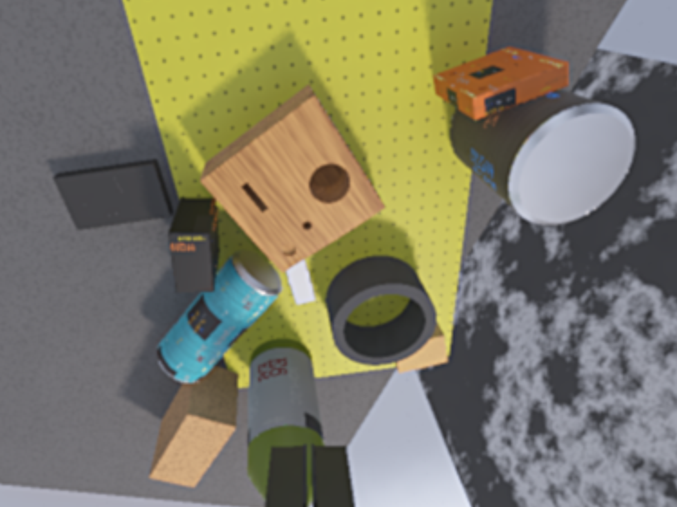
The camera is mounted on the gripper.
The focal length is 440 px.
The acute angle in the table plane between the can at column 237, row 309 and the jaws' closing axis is 50 degrees.
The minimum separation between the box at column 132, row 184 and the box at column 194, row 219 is 0.3 inches.
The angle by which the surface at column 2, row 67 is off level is 0 degrees.
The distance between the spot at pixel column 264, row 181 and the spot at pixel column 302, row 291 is 5.0 inches.
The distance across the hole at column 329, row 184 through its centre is 1.2 inches.
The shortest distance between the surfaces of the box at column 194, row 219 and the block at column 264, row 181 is 0.5 inches.
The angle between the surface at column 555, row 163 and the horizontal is 0 degrees.
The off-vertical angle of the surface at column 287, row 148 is 90 degrees.
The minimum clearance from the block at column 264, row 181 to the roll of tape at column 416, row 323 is 2.0 inches.
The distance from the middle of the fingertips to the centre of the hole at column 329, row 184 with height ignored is 2.0 inches.
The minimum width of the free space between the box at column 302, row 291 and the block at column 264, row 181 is 0.3 inches.
